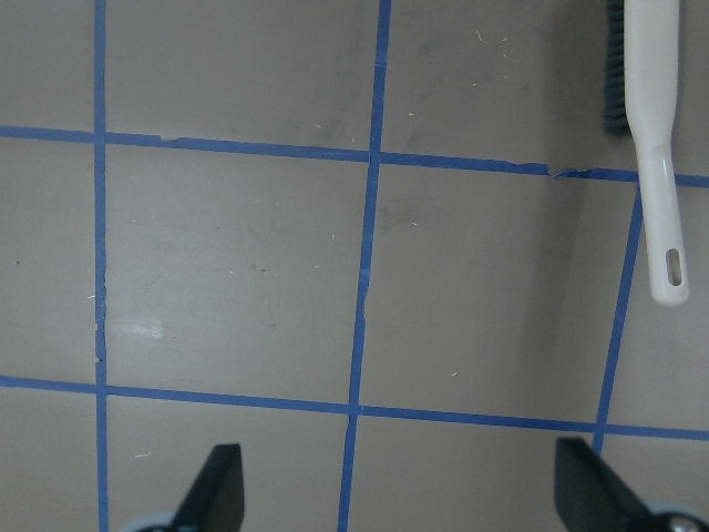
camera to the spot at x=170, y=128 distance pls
17.8 in.
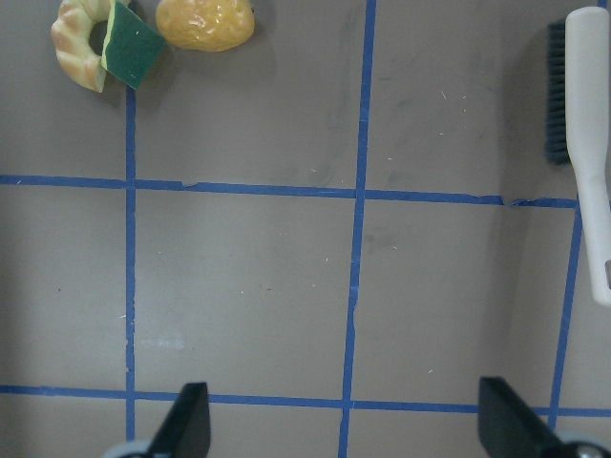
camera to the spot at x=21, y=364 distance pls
19.6 in.
